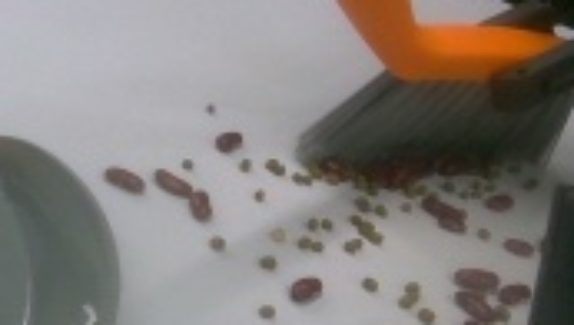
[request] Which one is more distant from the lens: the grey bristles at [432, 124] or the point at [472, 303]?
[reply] the grey bristles at [432, 124]
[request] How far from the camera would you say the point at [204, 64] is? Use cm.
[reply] 40.0 cm
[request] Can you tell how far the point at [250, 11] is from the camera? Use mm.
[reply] 492 mm
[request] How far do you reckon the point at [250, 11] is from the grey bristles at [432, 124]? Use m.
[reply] 0.185 m
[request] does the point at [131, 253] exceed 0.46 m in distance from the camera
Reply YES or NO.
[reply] NO
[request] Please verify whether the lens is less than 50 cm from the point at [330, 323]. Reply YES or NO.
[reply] YES
